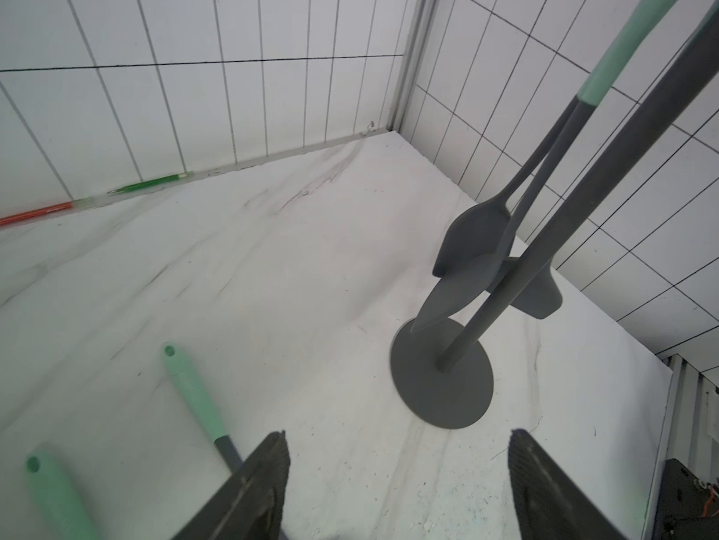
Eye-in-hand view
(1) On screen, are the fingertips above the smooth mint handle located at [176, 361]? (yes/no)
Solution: No
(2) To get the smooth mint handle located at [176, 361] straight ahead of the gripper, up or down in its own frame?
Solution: down
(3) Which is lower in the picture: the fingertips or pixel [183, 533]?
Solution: Pixel [183, 533]
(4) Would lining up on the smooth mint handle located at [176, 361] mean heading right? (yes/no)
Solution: No
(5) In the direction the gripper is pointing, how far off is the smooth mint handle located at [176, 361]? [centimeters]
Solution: 16.4
